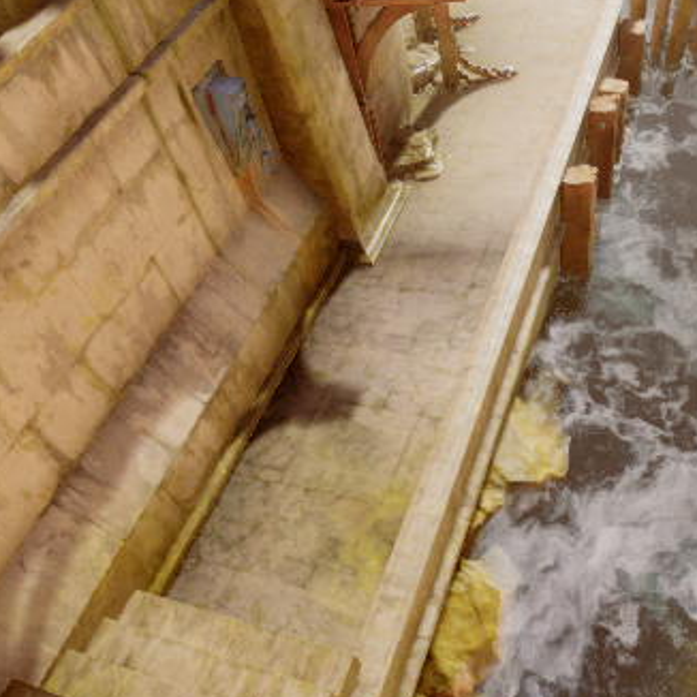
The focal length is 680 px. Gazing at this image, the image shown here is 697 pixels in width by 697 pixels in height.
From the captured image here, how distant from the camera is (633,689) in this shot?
676cm

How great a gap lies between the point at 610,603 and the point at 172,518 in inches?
201

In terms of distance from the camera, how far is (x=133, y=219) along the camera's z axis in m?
6.47

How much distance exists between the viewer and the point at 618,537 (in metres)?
8.08

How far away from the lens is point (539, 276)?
29.6ft

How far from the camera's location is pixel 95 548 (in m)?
5.83

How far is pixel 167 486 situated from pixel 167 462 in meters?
0.22

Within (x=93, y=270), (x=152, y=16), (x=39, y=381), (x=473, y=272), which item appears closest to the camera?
(x=39, y=381)

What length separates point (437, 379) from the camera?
7.40 metres

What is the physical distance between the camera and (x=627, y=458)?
8.83 meters

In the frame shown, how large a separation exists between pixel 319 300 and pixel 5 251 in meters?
3.88

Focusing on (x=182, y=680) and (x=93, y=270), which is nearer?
(x=182, y=680)

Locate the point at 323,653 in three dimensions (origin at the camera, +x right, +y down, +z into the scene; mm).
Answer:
(-200, 2495, 5258)

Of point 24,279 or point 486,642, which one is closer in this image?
point 24,279

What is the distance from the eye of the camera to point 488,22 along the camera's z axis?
1258cm

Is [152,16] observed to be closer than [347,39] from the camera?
Yes

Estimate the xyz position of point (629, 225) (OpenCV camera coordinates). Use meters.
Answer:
(4.85, -2.01, 11.95)

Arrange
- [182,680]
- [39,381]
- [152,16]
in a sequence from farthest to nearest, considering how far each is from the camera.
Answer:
[152,16], [39,381], [182,680]

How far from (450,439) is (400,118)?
226 inches

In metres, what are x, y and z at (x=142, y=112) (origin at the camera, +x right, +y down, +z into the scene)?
(-1.73, -1.93, 6.49)

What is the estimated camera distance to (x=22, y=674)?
5188 millimetres

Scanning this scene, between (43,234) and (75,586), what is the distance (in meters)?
2.82

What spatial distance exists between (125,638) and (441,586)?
9.56 ft
